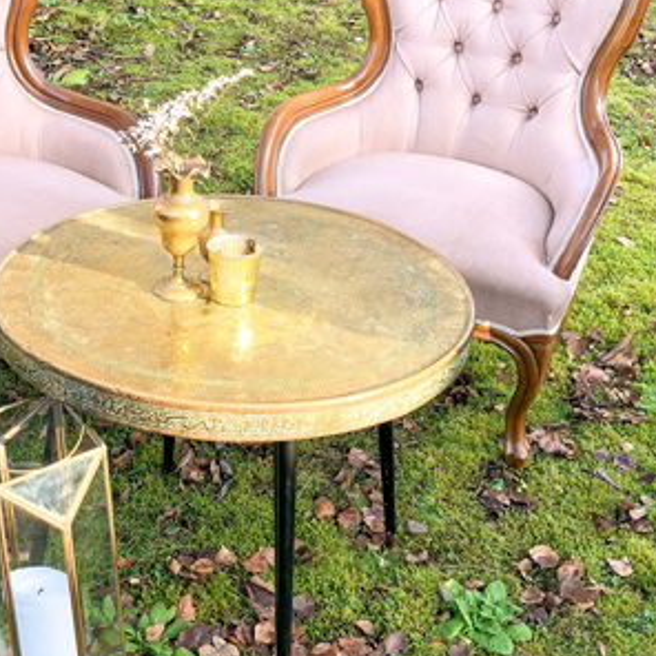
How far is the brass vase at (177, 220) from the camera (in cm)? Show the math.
Edge pixels: (178, 157), (178, 301)
Actual span: about 31.0 cm
Span in the image = 301 - 157 = 144 px
Focal length: about 960 px
Depth = focal length * actual span / span in the image = 960 * 31.0 / 144 = 206.7 cm
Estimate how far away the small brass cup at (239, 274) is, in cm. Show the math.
Edge pixels: (235, 233), (235, 306)
Actual span: about 15.5 cm
Span in the image = 306 - 233 = 73 px
Depth = focal length * actual span / span in the image = 960 * 15.5 / 73 = 203.8 cm
